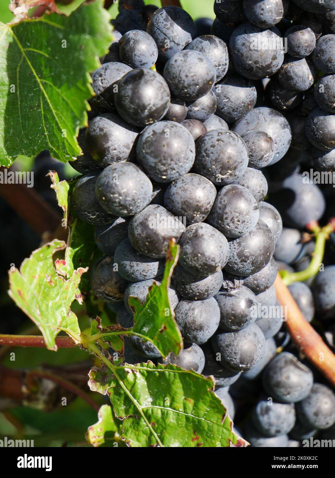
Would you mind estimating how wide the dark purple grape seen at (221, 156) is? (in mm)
13 mm
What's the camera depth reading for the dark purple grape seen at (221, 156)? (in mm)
158 mm
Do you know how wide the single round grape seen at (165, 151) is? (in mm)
14 mm
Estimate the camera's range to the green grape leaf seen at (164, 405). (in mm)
169 mm
